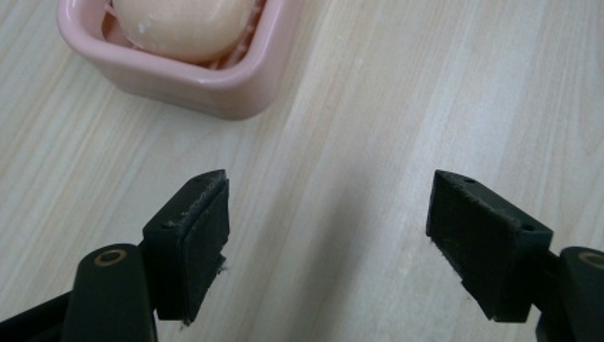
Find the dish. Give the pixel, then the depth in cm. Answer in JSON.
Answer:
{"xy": [187, 76], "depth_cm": 11.5}

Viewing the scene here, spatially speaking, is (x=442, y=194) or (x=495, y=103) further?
(x=495, y=103)

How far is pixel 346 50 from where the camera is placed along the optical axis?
15.3cm

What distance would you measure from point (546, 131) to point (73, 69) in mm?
231

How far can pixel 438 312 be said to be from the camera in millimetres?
135

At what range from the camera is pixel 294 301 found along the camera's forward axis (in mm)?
135

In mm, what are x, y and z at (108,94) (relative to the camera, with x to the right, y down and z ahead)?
(-93, -37, 147)

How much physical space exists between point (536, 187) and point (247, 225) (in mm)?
136

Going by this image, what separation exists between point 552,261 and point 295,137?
0.104 metres

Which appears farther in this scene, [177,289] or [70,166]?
[70,166]

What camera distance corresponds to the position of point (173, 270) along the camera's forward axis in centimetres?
6.6

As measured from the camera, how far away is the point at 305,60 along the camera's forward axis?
152mm

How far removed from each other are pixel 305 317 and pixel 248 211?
5.2 centimetres

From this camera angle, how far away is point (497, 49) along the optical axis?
0.155 metres

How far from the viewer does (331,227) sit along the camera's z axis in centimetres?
14.0

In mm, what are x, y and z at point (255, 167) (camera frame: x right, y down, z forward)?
(-21, -2, 143)

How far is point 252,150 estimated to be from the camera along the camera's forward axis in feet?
0.473

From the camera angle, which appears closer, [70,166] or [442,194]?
[442,194]
